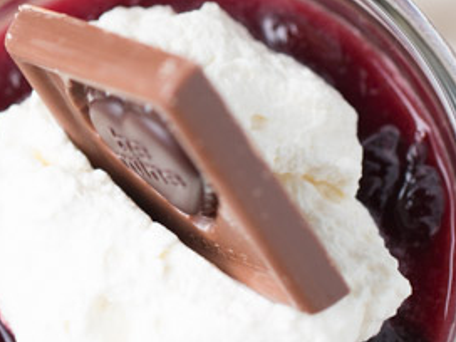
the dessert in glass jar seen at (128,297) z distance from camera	26 cm
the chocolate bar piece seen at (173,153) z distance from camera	25 cm
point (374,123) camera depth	28 cm
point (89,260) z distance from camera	26 cm
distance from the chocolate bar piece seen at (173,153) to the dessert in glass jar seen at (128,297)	2 cm
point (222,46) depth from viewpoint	27 cm
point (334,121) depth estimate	27 cm
